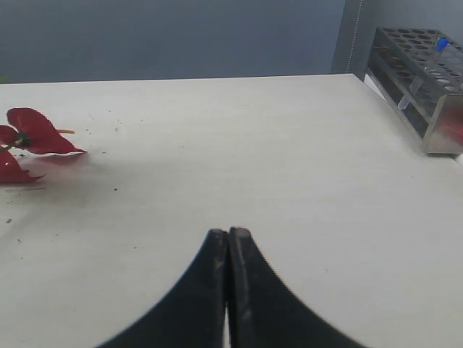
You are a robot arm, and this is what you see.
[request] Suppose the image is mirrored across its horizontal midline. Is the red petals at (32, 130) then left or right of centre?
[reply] left
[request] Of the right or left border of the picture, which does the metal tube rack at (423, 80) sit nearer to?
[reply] right
